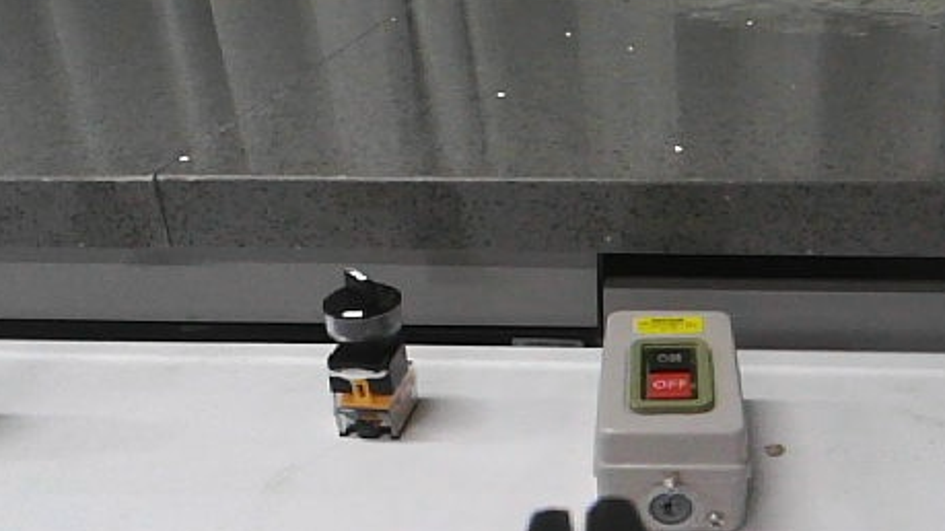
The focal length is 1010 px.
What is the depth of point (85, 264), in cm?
55.0
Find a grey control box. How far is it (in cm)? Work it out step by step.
Pixel: (670, 431)
Endpoints: (598, 421), (744, 421)
Size in pixels = 744 - 598 = 146 px
Actual size ≈ 5.5 cm
Distance from the camera = focal length · actual size / size in pixels = 1010 · 5.5 / 146 = 38.0 cm
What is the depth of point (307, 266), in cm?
53.7
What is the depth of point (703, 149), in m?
0.528
